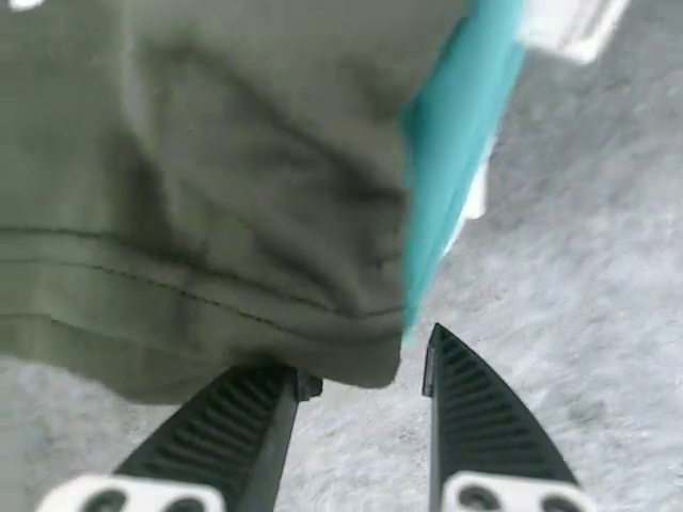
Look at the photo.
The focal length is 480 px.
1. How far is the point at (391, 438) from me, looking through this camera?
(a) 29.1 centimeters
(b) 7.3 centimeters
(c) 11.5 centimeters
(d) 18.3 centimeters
d
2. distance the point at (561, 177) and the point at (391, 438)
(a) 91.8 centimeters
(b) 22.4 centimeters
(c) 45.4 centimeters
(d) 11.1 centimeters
d
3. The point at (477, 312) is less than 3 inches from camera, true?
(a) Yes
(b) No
b
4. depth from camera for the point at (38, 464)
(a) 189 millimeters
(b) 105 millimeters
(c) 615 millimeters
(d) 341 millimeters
a
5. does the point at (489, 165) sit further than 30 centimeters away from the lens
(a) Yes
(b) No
b
